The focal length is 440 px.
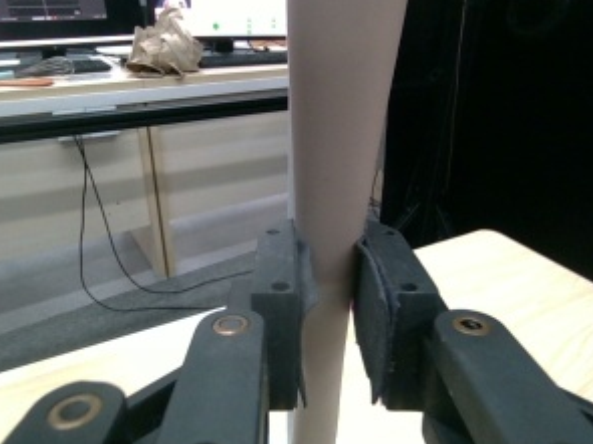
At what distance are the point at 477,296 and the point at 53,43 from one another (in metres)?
1.620

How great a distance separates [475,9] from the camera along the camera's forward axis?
4.617 ft

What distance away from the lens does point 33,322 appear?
152.7cm

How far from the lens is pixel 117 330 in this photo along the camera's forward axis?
1516mm

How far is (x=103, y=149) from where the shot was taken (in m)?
1.394

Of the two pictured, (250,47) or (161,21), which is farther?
(250,47)

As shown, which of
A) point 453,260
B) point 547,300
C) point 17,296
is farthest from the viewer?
point 17,296

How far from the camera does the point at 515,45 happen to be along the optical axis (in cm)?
141.0

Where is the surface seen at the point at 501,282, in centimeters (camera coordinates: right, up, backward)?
(28.4, -8.4, -60.9)

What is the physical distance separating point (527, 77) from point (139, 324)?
1.546 m

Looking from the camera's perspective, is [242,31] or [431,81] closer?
[431,81]

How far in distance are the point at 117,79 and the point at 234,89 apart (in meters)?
0.376

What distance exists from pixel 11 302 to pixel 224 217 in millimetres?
1010

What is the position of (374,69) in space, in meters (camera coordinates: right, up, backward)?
(0.014, 0.028, -0.079)

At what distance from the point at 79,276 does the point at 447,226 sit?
4.952 feet

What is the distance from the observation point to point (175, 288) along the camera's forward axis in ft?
5.682

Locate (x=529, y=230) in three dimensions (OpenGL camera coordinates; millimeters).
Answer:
(789, -28, -1492)

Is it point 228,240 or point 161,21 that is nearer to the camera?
point 161,21

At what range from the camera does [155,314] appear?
1.595m

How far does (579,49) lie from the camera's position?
1.256 m

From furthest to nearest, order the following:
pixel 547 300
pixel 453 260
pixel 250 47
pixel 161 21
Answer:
pixel 250 47
pixel 161 21
pixel 453 260
pixel 547 300

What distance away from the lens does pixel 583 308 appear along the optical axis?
570 millimetres

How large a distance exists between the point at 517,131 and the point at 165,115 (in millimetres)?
1128
